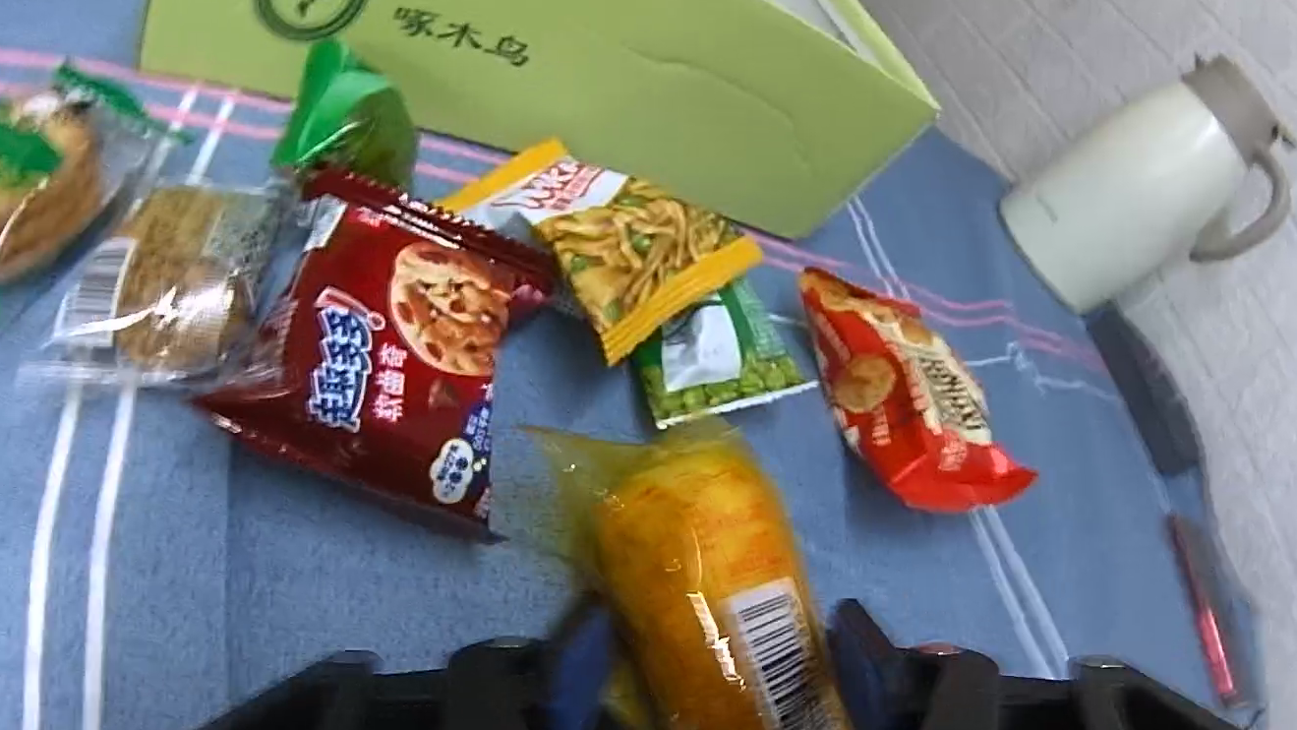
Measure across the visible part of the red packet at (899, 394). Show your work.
Physical size ~ 10.9 cm
Edges: (815, 268), (977, 510)
Size in pixels = sqrt((977 - 815)**2 + (510 - 268)**2) = 291 px
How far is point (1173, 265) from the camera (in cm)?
58.8
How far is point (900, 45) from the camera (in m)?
0.90
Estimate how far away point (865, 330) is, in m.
0.26
